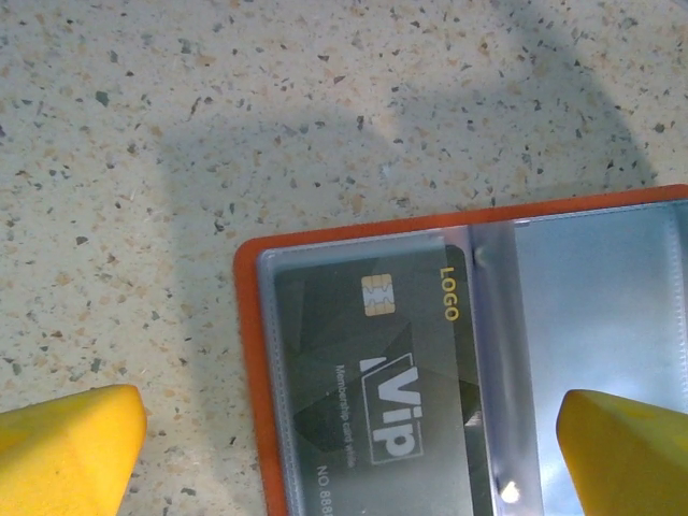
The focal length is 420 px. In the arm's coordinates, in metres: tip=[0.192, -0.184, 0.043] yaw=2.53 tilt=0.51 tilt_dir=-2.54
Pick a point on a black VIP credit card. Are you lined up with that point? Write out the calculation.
Black VIP credit card: pixel (381, 387)
Spot straight below the gripper: (333, 381)
Gap right in the picture ~ 0.013 m
Gap up in the picture ~ -0.002 m
Picture right, in the arm's axes = (cos(yaw), sin(yaw)) = (cos(2.53), sin(2.53)) = (-0.819, 0.574)
Picture up, in the arm's axes = (-sin(yaw), cos(yaw)) = (-0.574, -0.819)
Move = gap right * picture right + gap up * picture up = 0.013 * (-0.819, 0.574) + (-0.002) * (-0.574, -0.819) = (-0.009, 0.009) m
Target = tip + move = (0.192, -0.184) + (-0.009, 0.009) = (0.183, -0.175) m
Distance to move = sqrt((-0.009)**2 + 0.009**2) = 0.013 m
Lined up (within 0.02 m)? 0.013 < 0.02, so yes
